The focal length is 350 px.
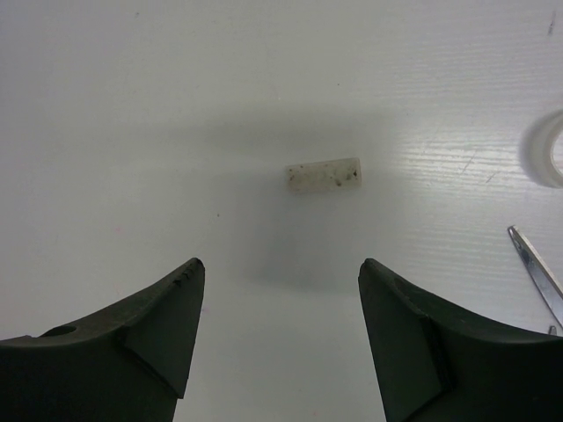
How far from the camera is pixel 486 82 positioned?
224mm

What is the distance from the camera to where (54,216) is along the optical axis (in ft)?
1.074

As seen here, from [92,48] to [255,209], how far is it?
0.195 metres

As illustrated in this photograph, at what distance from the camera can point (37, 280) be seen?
34.6 centimetres

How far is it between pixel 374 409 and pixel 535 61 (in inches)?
10.93

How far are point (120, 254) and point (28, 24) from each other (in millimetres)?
217

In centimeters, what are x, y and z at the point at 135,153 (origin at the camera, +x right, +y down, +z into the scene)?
(-12.8, -5.1, 29.5)

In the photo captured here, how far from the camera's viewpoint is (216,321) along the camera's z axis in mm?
303

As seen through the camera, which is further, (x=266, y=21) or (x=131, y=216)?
(x=131, y=216)

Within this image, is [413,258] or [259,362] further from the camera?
[259,362]

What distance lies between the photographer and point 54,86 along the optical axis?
0.996 feet

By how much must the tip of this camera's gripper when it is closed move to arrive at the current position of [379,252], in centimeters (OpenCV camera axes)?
(7.2, 0.6, 11.0)

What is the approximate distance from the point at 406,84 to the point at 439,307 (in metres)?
0.189

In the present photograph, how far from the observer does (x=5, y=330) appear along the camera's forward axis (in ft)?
1.204

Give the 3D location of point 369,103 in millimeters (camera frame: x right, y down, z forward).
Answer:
(59, -78, 243)

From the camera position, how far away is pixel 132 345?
7.8 centimetres

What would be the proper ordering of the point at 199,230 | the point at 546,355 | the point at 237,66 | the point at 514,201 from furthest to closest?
the point at 199,230
the point at 237,66
the point at 514,201
the point at 546,355

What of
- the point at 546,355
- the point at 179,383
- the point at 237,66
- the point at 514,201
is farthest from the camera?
the point at 237,66

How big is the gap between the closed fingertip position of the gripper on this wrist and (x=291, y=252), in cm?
12.7

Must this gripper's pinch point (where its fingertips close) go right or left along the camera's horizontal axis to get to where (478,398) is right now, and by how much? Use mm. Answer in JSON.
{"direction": "right", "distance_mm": 37}

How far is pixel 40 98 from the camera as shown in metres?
0.309

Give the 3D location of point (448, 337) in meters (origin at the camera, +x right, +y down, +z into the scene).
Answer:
(0.033, 0.025, 0.069)

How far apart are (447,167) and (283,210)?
0.400 feet

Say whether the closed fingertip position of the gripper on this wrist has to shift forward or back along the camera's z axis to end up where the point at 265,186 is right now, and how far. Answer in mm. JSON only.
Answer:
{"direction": "forward", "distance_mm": 123}

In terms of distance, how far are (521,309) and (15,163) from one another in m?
0.449

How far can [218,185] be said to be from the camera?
0.922 ft

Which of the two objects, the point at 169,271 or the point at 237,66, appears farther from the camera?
the point at 169,271
